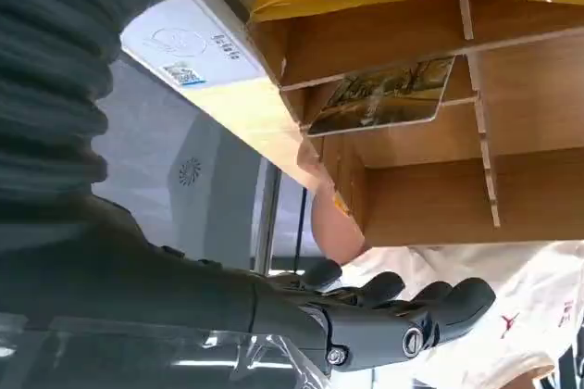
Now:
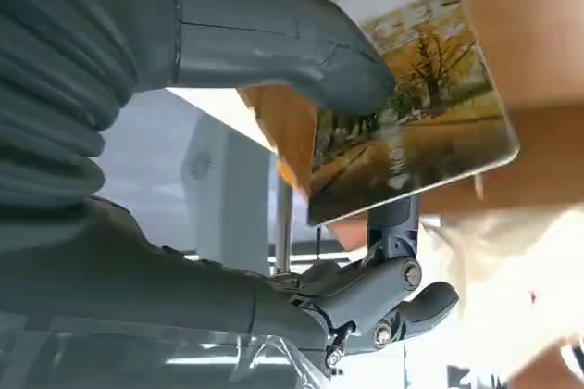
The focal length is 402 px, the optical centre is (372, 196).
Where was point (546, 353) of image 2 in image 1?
[518, 380]
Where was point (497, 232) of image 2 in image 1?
[479, 260]
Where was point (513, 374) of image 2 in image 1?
out of view
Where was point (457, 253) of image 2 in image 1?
[439, 276]
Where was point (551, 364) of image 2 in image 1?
out of view
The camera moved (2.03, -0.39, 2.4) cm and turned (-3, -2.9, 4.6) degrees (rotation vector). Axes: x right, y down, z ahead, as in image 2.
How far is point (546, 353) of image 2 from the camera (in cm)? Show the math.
Match in image 1: (518, 380)
Lens distortion: small
Without the rotation = (518, 380) rotated by (3, 2.9, -4.6) degrees = (552, 346)
Parallax in y = 346 − 353 = -7 px, too small to triangulate
Estimated depth ≈ 76.5 cm
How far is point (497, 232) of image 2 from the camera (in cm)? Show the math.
Match in image 1: (479, 260)
Lens distortion: small
Without the rotation = (479, 260) rotated by (3, 2.9, -4.6) degrees = (504, 230)
Parallax in x = 504 − 497 = 7 px, too small to triangulate
Estimated depth ≈ 69.7 cm
